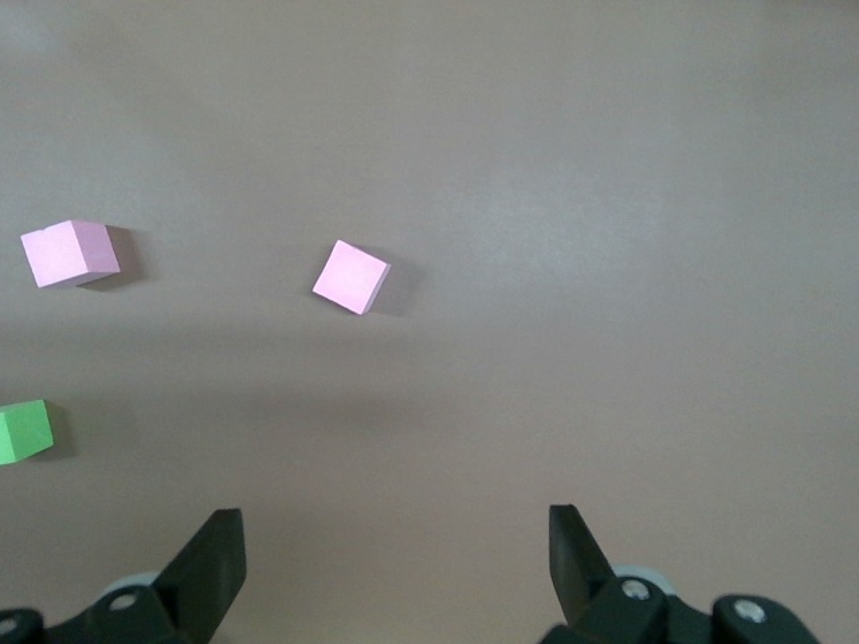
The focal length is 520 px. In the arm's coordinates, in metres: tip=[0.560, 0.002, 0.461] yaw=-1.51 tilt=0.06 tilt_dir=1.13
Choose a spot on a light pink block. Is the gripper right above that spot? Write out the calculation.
Light pink block: at (353, 275)
Spot straight below the gripper: (441, 340)
Error right in the picture ≈ -0.092 m
Error up in the picture ≈ 0.078 m
Picture right, in the arm's axes = (cos(yaw), sin(yaw)) = (cos(-1.51), sin(-1.51)) = (0.061, -0.998)
Picture up, in the arm's axes = (-sin(yaw), cos(yaw)) = (0.998, 0.061)
Move = error right × picture right + error up × picture up = -0.092 × (0.061, -0.998) + 0.078 × (0.998, 0.061) = (0.072, 0.097) m
Goal = tip + move = (0.560, 0.002) + (0.072, 0.097) = (0.632, 0.099) m
Distance to move = √(0.072² + 0.097²) = 0.121 m
Lined up (within 0.02 m)? 0.121 ≥ 0.02, so no
